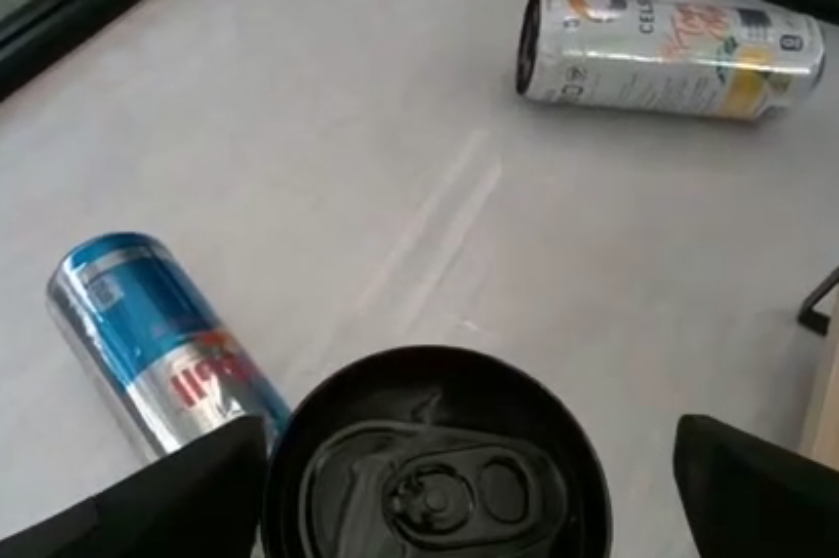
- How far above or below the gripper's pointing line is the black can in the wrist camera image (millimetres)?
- Down 4 mm
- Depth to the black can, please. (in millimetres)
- About 98 mm
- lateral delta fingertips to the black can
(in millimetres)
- Left 5 mm
